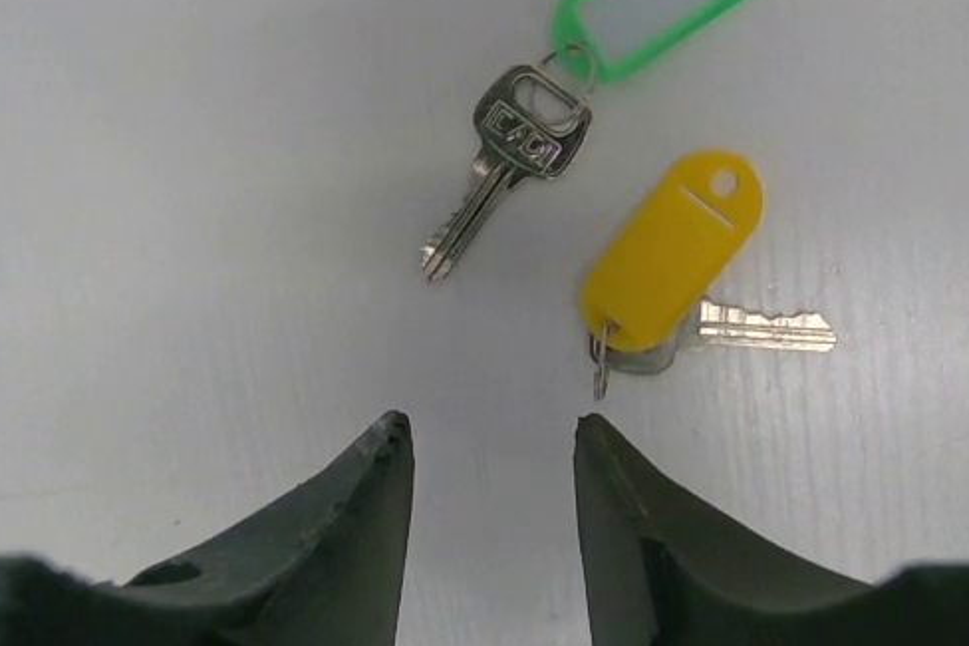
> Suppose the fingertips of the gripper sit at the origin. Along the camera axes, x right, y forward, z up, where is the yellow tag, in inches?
(1.7, 0.7, 1.7)
